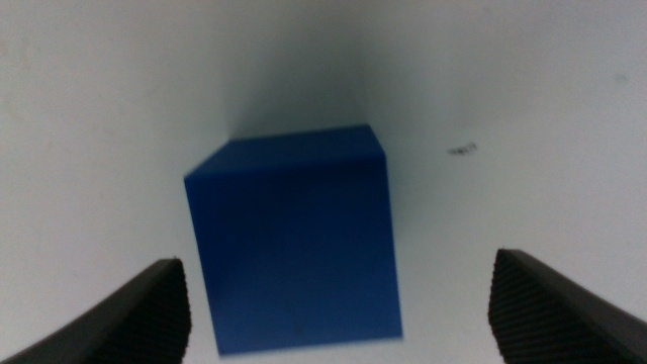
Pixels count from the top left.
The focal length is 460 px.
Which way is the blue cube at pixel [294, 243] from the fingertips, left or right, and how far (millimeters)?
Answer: left 13
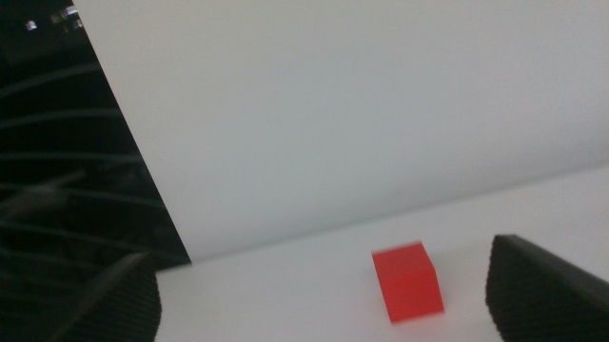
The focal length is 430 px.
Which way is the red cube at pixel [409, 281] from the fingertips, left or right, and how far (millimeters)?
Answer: right 88
